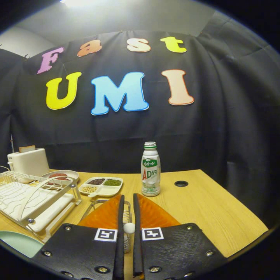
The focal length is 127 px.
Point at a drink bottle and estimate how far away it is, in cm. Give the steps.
Pixel: (150, 169)
Endpoints: (140, 169), (160, 169)
Span in pixels = 160 − 140 = 20 px
Physical span ≈ 6.0 cm
Depth = focal length × physical span / span in pixels = 127 × 6.0 / 20 = 38.1 cm
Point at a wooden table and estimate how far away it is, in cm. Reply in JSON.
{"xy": [213, 210], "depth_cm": 23.6}
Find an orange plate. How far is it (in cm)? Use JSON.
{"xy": [155, 215], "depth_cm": 8.9}
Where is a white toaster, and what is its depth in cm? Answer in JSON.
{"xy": [29, 161], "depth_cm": 44.7}
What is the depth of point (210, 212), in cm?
23.4
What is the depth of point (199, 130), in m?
0.672
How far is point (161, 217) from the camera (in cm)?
8.6
